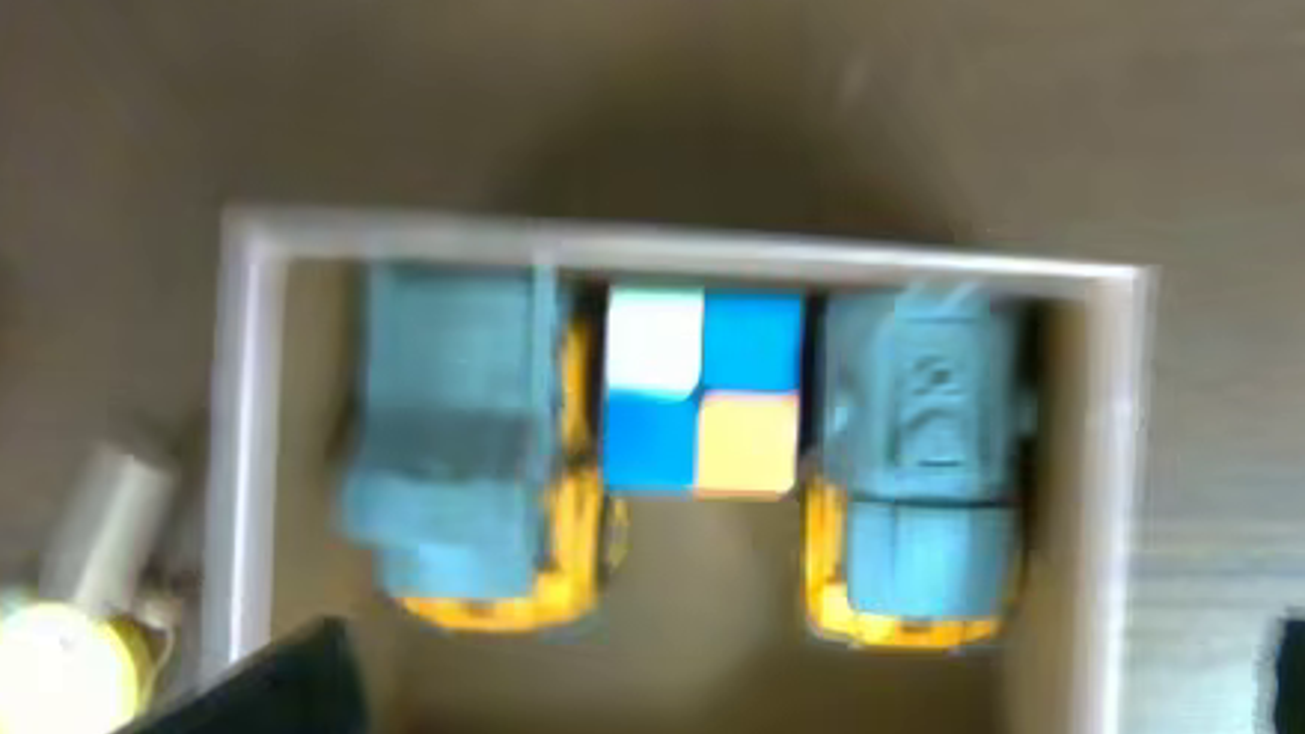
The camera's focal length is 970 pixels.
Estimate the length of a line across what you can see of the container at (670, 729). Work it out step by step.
Real span ≈ 20.0 cm
Opposite edges: (209, 523), (1121, 576)
Span in pixels = √((1121 − 209)² + (576 − 523)²) = 914 px
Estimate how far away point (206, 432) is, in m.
0.312
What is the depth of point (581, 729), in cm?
30.5
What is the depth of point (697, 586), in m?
0.306
